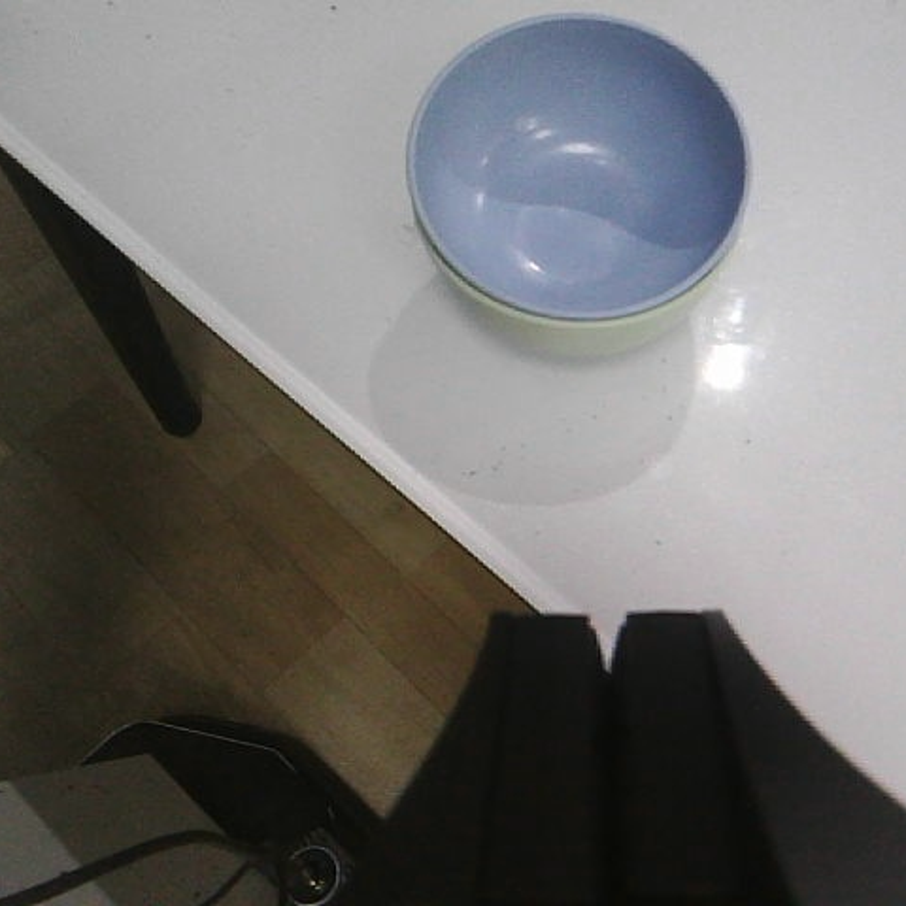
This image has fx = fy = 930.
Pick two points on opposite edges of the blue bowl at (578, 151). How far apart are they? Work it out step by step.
Real size ≈ 13.4 cm
Edges: (408, 167), (746, 167)
Size in pixels = 746 - 408 = 338 px
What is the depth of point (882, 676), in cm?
34.8
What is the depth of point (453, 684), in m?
1.07
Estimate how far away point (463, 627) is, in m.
1.11
